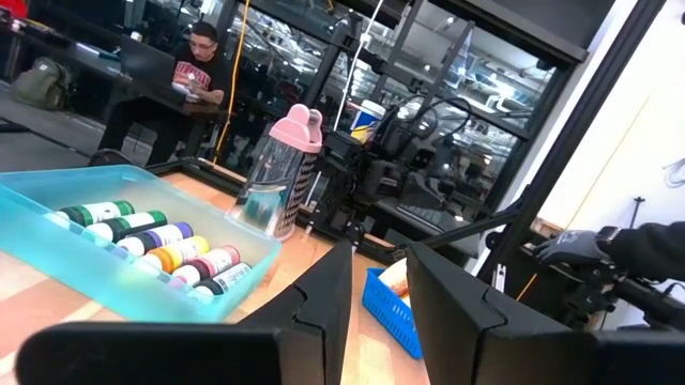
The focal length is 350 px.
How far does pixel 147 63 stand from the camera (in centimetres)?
206.3

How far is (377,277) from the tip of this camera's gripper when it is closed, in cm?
45.5

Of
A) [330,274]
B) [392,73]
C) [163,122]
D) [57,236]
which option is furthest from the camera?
[163,122]

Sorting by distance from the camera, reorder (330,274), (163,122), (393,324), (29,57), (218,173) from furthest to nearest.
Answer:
(29,57) → (163,122) → (218,173) → (393,324) → (330,274)

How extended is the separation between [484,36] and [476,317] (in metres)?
3.862

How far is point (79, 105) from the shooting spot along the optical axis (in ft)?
10.792

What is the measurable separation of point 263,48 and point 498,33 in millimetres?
2339

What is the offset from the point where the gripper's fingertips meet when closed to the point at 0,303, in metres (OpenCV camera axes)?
(-0.295, 0.069, 0.175)

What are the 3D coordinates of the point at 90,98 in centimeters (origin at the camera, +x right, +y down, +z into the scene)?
(-243.7, -92.9, 327.0)

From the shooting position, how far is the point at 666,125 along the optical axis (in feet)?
9.216

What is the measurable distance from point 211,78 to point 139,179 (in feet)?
7.672

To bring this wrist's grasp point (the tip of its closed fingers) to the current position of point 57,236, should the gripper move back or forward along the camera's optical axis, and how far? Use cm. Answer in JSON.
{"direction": "forward", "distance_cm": 20.8}

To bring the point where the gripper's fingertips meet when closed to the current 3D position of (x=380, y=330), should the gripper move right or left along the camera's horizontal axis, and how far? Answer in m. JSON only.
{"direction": "right", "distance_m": 0.041}

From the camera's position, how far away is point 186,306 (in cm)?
30.2

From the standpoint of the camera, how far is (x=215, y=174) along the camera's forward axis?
805mm

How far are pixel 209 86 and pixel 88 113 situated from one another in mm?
1700

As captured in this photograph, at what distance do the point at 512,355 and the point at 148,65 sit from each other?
2.483 metres

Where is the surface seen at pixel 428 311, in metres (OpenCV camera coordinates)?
(0.020, 0.028, 0.084)

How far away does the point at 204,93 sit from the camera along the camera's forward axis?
7.757 ft

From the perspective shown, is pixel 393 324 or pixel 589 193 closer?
pixel 393 324

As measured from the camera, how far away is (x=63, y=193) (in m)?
0.398

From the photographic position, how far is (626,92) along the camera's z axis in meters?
2.924

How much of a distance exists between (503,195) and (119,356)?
390.0 cm

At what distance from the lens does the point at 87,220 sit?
1.265 ft

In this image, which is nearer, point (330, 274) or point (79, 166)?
point (330, 274)

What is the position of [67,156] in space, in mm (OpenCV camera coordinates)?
(-2108, -300, 2600)
